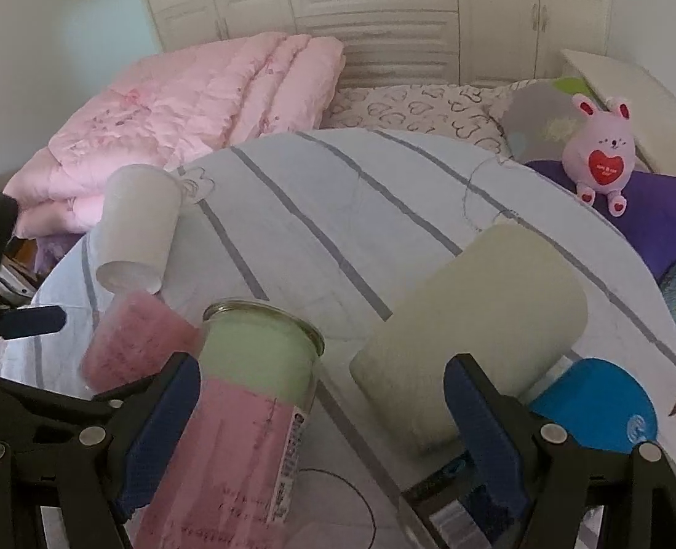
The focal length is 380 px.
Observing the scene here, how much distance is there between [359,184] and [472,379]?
0.24 meters

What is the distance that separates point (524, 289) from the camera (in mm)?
152

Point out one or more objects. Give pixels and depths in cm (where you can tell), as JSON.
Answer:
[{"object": "glass jar", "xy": [240, 429]}, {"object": "pale cream cup", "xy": [469, 331], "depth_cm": 15.1}]

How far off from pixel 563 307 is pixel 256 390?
0.454 feet

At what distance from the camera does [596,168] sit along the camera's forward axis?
423 millimetres

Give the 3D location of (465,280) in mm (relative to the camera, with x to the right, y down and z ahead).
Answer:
(58, 3, 166)

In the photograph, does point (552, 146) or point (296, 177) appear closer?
point (296, 177)

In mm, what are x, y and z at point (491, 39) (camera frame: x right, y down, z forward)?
(745, -1101, 1439)

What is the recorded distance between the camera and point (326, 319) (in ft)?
0.78

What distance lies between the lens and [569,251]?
0.24m

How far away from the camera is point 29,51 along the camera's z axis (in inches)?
58.55

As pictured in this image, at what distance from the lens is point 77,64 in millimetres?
1887

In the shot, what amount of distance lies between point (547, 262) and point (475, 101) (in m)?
1.28

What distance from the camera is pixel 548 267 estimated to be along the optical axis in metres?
0.15

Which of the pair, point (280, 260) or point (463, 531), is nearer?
point (463, 531)

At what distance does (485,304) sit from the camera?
0.507ft

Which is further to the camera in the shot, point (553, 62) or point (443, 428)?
point (553, 62)

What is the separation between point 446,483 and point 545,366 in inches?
2.81
